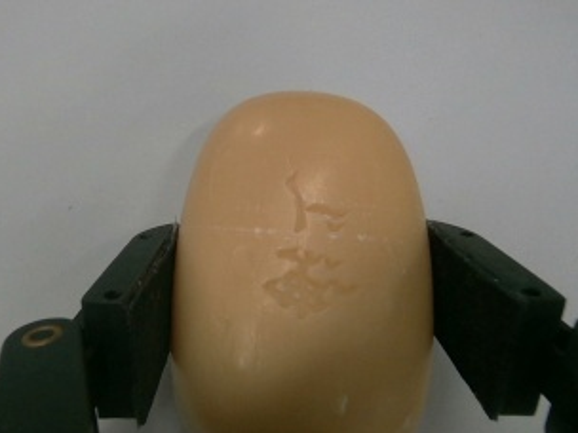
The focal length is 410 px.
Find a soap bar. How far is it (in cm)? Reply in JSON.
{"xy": [301, 302], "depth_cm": 7.3}
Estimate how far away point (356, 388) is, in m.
0.070
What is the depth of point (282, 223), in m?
0.077
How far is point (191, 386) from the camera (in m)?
0.074
